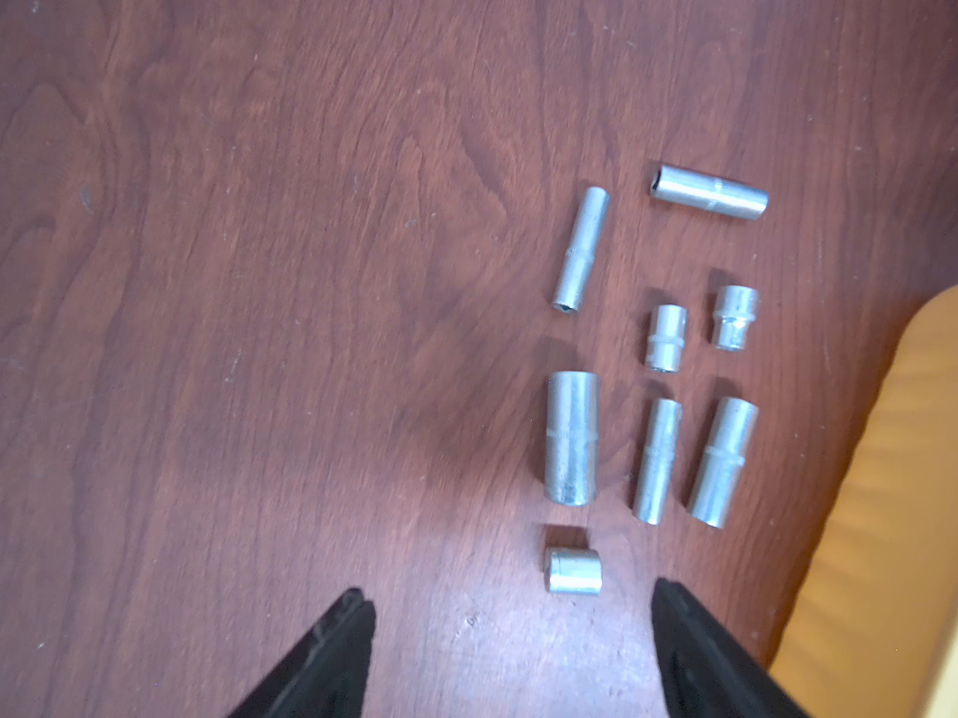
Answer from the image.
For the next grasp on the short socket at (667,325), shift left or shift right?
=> right
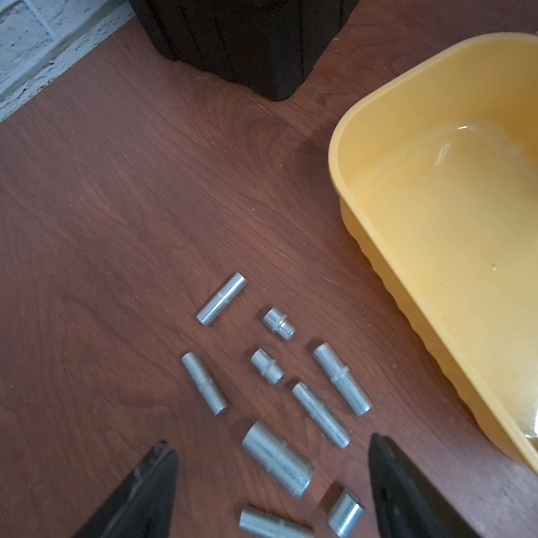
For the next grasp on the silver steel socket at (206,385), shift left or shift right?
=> left
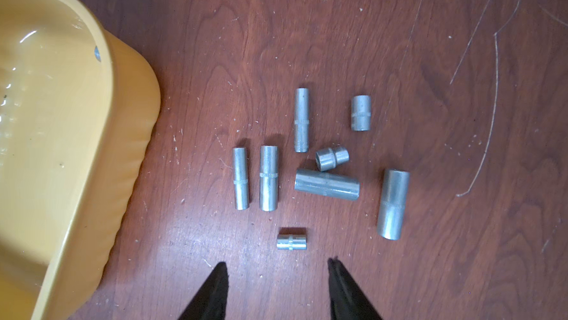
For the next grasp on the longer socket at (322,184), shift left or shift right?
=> right
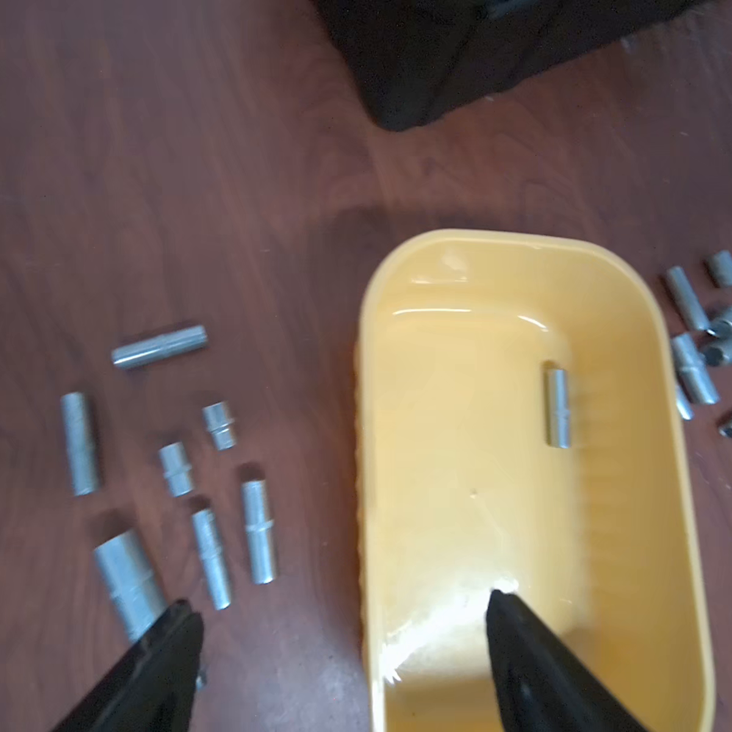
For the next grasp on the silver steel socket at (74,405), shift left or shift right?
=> left
